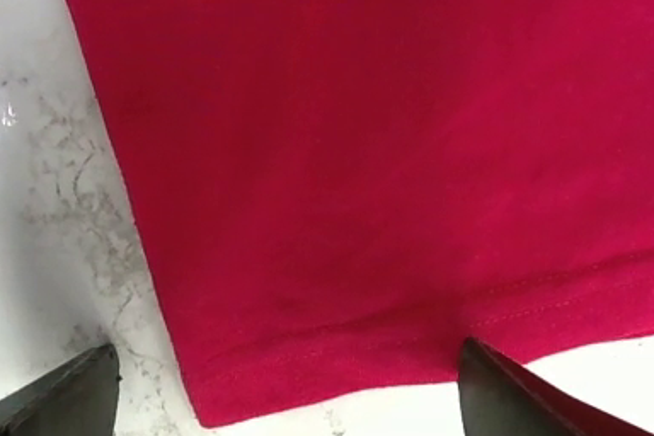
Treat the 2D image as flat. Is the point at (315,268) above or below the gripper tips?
above
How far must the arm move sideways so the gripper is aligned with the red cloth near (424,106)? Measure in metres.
right 0.027 m
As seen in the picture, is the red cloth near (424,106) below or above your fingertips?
above
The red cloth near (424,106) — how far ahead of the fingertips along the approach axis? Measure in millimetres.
around 25 mm
